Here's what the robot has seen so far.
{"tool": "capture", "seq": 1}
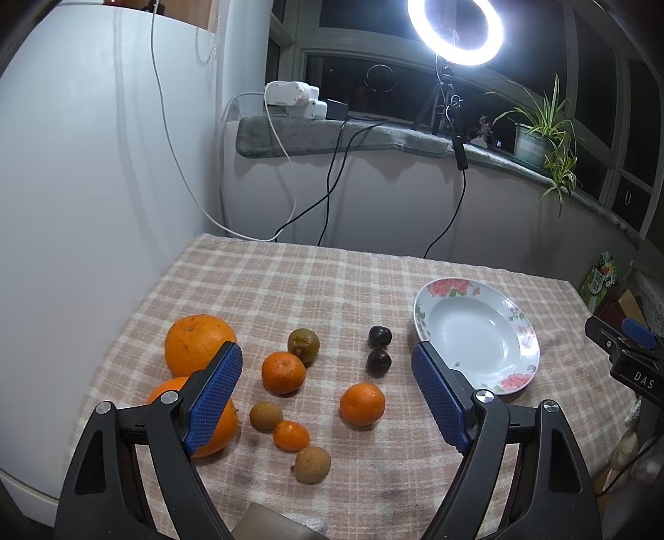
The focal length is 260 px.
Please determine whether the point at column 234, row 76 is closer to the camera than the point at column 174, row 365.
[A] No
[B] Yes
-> A
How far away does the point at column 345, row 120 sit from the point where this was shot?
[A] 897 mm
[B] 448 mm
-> B
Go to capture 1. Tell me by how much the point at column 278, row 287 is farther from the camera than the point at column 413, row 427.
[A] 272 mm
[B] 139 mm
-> B
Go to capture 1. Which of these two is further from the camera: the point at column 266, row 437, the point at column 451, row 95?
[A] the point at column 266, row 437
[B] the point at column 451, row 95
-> B
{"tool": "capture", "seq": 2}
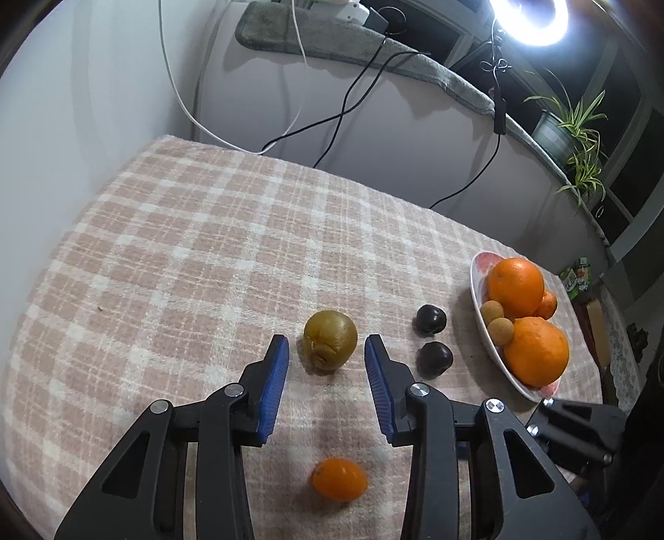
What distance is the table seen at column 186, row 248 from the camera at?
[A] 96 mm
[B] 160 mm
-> B
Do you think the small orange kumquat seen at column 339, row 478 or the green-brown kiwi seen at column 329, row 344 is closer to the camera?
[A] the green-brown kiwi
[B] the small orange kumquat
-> B
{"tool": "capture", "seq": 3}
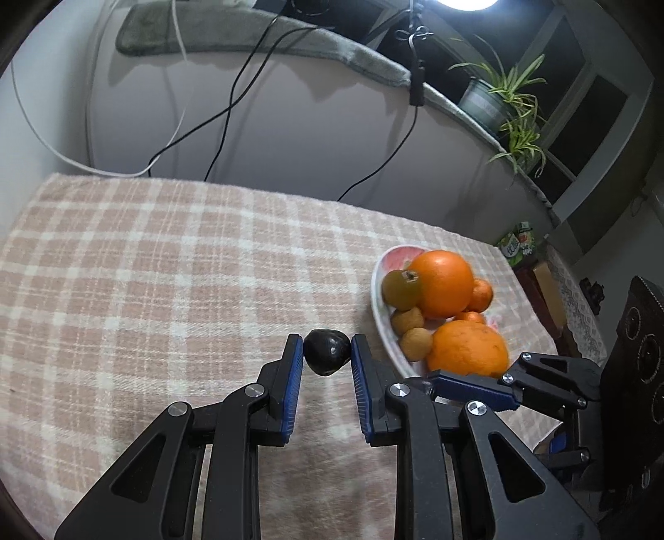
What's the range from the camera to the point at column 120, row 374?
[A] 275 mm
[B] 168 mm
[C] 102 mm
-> C
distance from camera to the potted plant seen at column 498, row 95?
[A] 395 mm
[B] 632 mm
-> A
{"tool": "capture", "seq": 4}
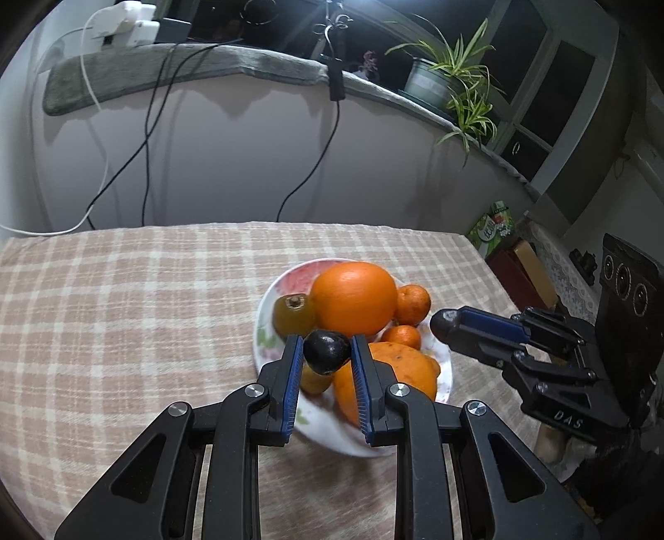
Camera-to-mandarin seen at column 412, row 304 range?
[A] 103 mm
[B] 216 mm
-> B
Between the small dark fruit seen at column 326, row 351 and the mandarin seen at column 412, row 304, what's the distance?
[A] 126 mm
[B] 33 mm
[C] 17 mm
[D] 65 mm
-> A
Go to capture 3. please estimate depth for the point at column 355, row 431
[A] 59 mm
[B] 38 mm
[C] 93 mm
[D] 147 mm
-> D
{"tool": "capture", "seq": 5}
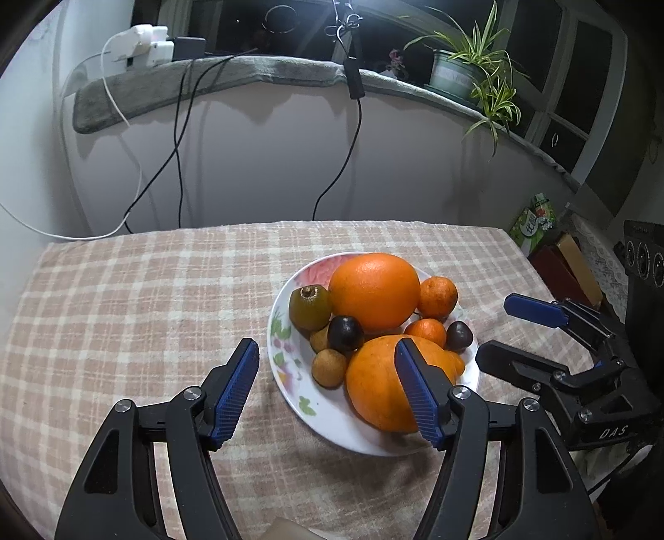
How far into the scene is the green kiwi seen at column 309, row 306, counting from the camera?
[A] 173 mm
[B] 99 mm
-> A
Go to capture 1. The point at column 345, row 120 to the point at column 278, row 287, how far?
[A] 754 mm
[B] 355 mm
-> B
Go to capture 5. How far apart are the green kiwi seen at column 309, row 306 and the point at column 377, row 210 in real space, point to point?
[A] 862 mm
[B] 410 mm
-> B
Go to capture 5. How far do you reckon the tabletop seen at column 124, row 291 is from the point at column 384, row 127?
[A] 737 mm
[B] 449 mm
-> B
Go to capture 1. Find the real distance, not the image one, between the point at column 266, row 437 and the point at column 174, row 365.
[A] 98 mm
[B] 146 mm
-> A
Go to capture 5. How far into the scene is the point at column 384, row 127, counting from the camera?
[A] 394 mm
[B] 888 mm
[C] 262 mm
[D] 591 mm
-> A
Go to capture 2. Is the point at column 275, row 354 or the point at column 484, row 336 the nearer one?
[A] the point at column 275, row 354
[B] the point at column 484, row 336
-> A
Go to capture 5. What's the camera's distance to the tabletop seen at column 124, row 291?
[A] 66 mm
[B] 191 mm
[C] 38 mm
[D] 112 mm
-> B
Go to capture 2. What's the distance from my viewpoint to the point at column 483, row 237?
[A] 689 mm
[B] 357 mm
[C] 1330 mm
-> B
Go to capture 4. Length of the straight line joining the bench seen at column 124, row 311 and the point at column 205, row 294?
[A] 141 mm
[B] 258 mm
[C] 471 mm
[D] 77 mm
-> D
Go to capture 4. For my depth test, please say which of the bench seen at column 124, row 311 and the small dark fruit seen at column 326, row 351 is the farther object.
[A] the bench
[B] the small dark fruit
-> A
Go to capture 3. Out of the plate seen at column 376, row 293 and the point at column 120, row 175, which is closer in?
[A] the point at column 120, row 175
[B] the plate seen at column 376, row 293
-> B
